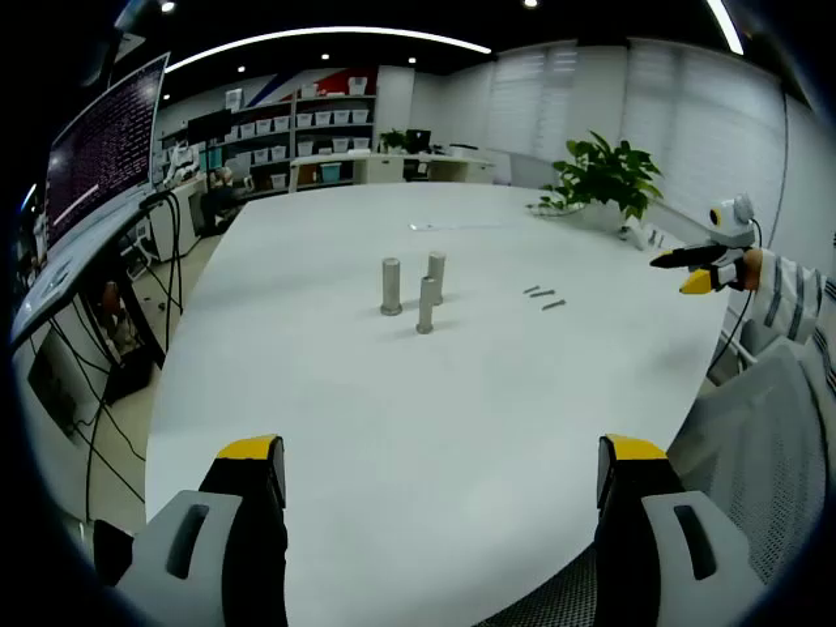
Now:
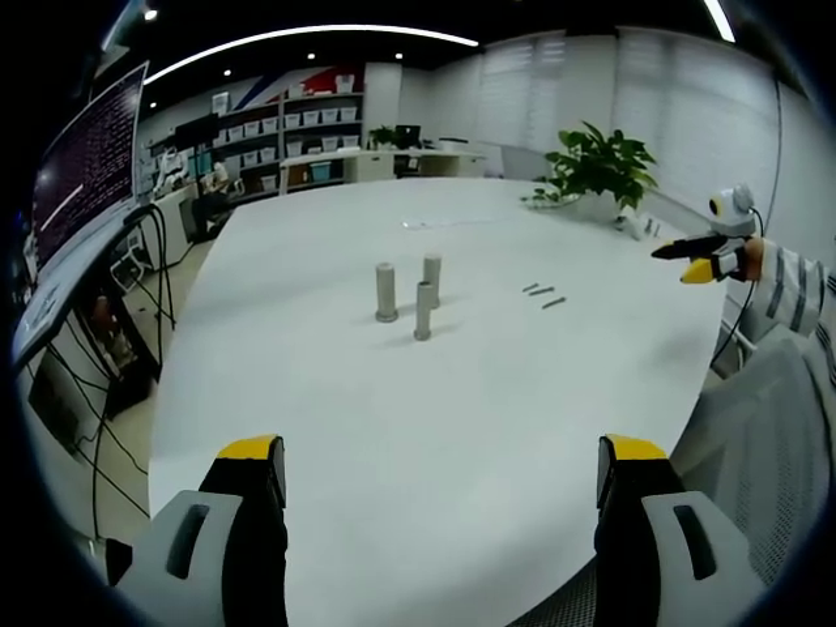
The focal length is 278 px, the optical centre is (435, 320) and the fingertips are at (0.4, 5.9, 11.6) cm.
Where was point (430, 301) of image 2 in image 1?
[433, 297]
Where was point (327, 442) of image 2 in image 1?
[327, 431]
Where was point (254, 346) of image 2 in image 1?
[259, 335]
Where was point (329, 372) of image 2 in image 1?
[333, 362]
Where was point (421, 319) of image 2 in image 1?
[423, 313]
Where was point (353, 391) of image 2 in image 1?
[355, 380]
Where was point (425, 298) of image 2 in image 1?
[428, 293]
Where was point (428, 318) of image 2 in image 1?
[430, 313]
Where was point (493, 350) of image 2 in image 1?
[493, 347]
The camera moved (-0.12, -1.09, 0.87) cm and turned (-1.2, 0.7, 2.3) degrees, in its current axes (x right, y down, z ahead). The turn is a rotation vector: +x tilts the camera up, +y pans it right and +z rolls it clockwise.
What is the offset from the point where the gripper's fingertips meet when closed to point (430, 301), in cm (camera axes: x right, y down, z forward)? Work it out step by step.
Same point in image 1: (433, 297)
Lens distortion: too large to triangulate
Estimated depth ≈ 27.5 cm
Right of the camera = (x - centre x) * depth / focal length = (430 - 435) * 27.5 / 278 = -0.5 cm
Down from the camera = (y - centre y) * depth / focal length = (301 - 320) * 27.5 / 278 = -1.9 cm
From the fingertips = (right, down, depth) - fingertips = (-0.5, -1.9, 27.5) - (0.4, 5.9, 11.6) = (-0.9, -7.8, 15.9) cm
Is that point where the fingertips would close? no
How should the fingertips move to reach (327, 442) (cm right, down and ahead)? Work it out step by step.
Same point in image 1: (327, 431)
Lens distortion: too large to triangulate
Estimated depth ≈ 18.9 cm
Right of the camera ≈ -8.4 cm
Down from the camera ≈ 9.4 cm
From the fingertips = (right, down, depth) - fingertips = (-8.4, 9.4, 18.9) - (0.4, 5.9, 11.6) = (-8.8, 3.5, 7.3) cm
Is that point where the fingertips would close? no
